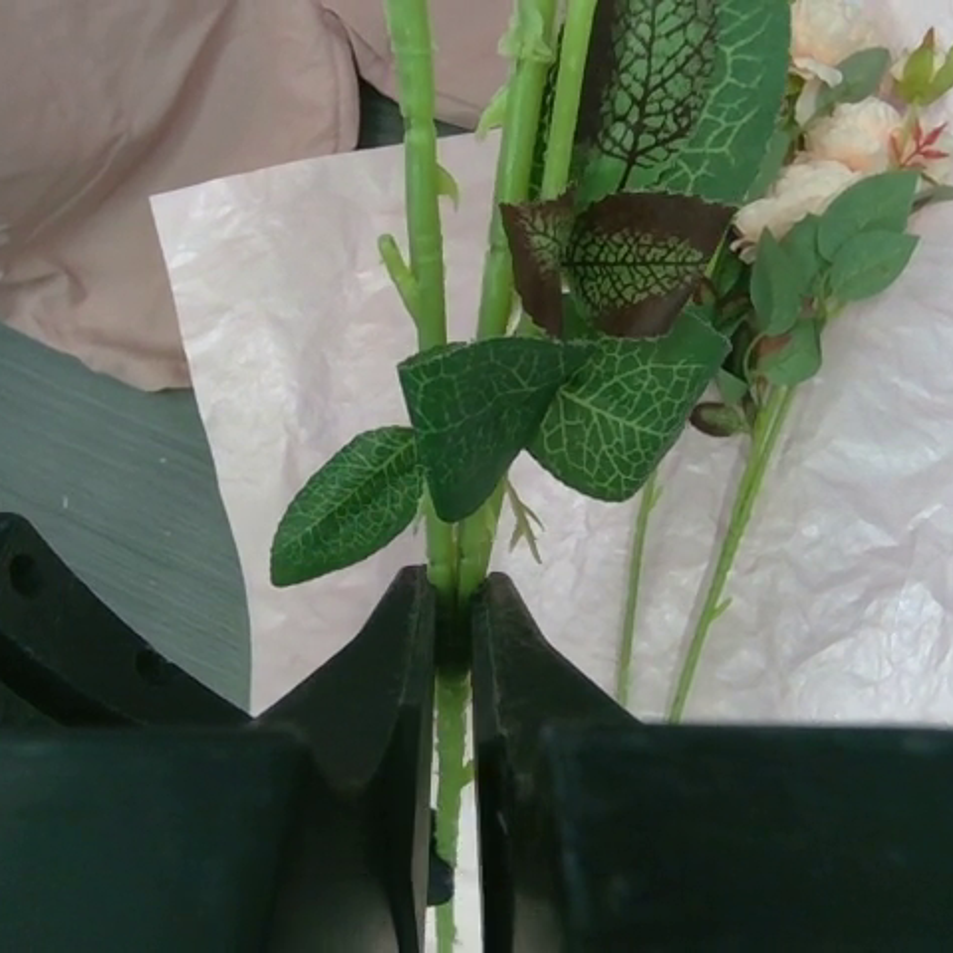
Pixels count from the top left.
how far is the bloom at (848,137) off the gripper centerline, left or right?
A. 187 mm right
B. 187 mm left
A.

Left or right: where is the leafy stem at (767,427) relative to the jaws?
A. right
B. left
A.

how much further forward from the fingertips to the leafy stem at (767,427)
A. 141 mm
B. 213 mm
B.

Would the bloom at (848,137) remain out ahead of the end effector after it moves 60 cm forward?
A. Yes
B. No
B.

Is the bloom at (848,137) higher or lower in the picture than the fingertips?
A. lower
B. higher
B.

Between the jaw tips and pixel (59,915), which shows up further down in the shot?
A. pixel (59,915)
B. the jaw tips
A.

